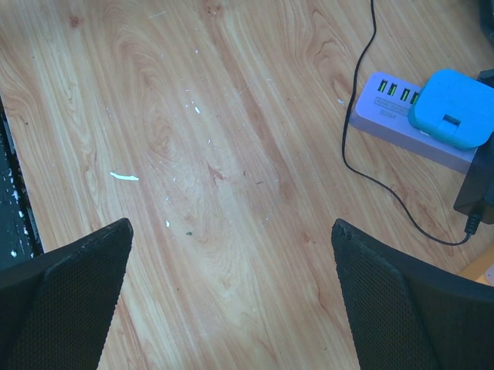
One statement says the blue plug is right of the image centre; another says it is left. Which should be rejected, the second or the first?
The second
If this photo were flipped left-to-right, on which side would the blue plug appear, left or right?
Left
